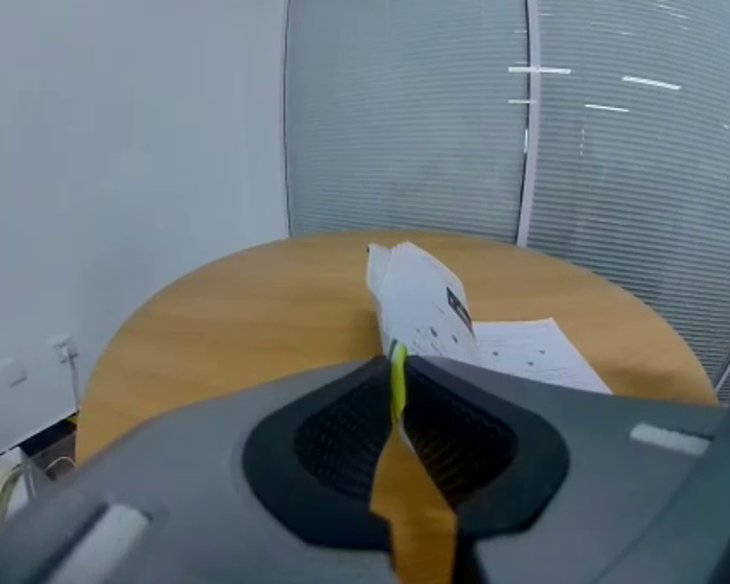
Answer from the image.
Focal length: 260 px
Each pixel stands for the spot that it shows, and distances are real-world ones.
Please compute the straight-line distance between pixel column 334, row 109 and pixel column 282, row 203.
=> ~57.6cm
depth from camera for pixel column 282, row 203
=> ~131.5cm
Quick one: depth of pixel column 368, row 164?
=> ~97.1cm
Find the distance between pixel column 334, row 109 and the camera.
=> ~94.0cm
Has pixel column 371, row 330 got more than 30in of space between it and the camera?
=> No
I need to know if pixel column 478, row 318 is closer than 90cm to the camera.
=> Yes
